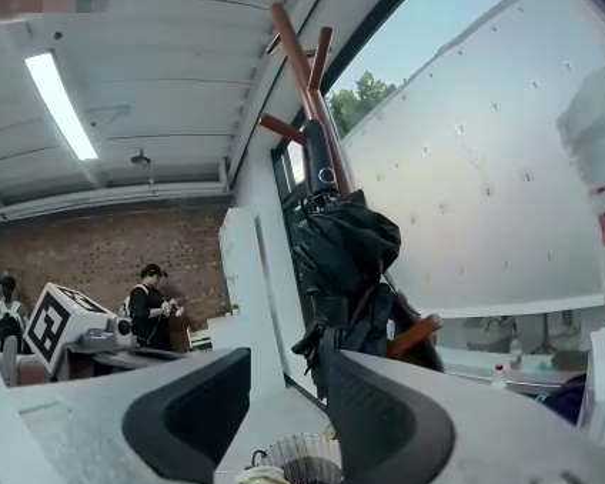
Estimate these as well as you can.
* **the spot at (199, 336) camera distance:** 221.9 centimetres
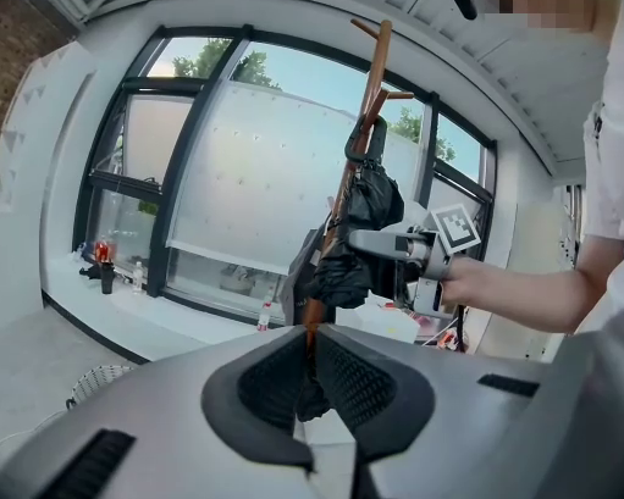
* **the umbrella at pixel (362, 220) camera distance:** 24.2 centimetres
